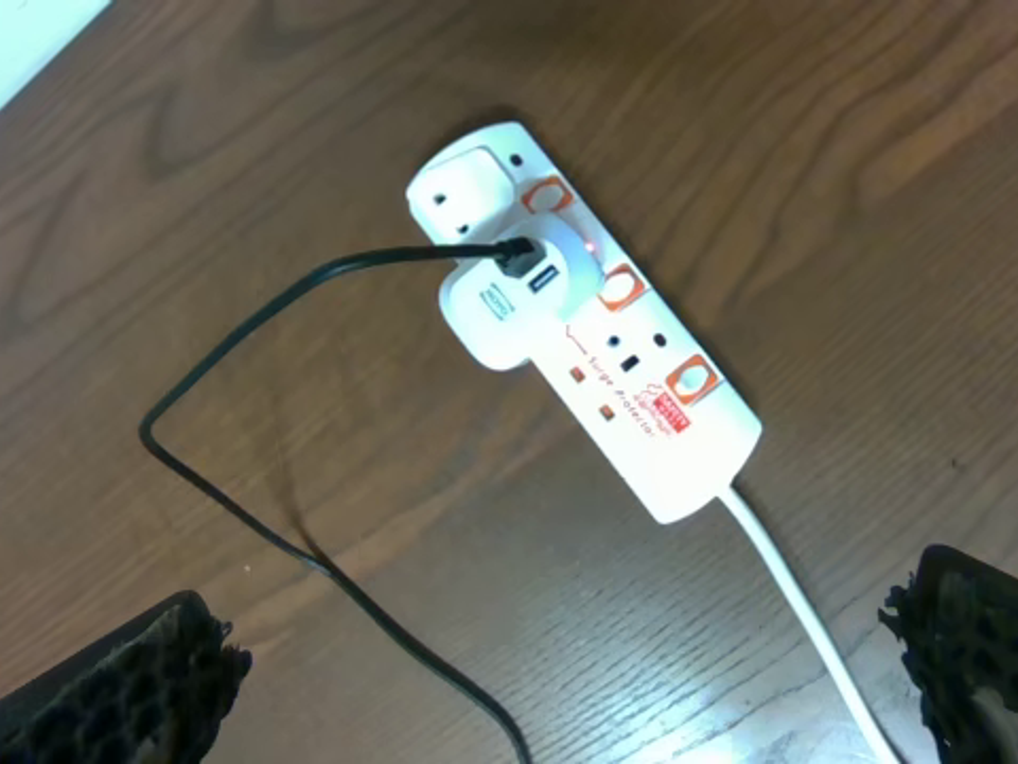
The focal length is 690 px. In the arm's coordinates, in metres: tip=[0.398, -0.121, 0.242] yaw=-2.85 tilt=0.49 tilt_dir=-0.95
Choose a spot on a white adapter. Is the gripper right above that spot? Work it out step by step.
White adapter: pixel (575, 317)
Spot straight below the gripper: (625, 473)
Gap right in the image ≈ -0.023 m
Gap up in the image ≈ 0.072 m
Image right, in the arm's axes = (cos(yaw), sin(yaw)) = (cos(-2.85), sin(-2.85)) = (-0.958, -0.287)
Image up, in the arm's axes = (-sin(yaw), cos(yaw)) = (0.287, -0.958)
Move = gap right × image right + gap up × image up = -0.023 × (-0.958, -0.287) + 0.072 × (0.287, -0.958) = (0.043, -0.062) m
Target = tip + move = (0.398, -0.121) + (0.043, -0.062) = (0.441, -0.183) m
Distance to move = √(0.043² + (-0.062)²) = 0.075 m
Lined up (within 0.02 m)? 0.075 ≥ 0.02, so no
